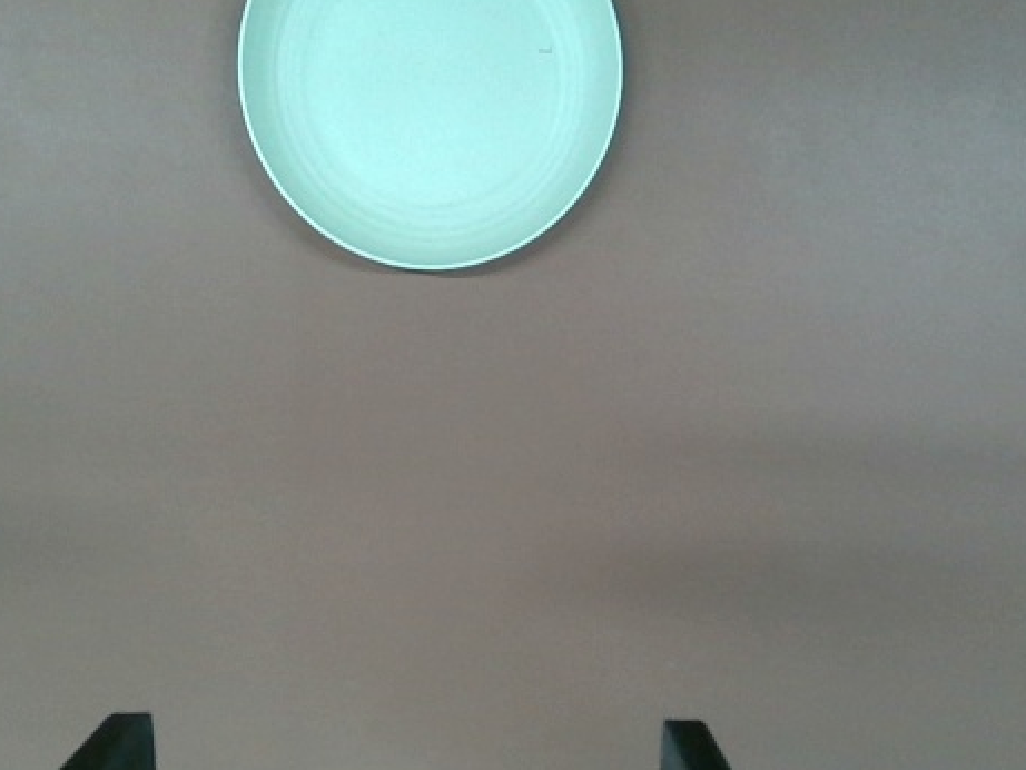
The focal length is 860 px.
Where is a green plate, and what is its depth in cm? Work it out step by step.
Position in the image: (430, 72)
Edges: (239, 79), (622, 79)
Size in pixels = 622 − 239 = 383 px
Physical size ≈ 22.6 cm
Distance = focal length × physical size / size in pixels = 860 × 22.6 / 383 = 50.7 cm
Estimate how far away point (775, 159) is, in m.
0.537
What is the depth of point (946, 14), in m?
0.520
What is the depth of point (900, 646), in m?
0.606
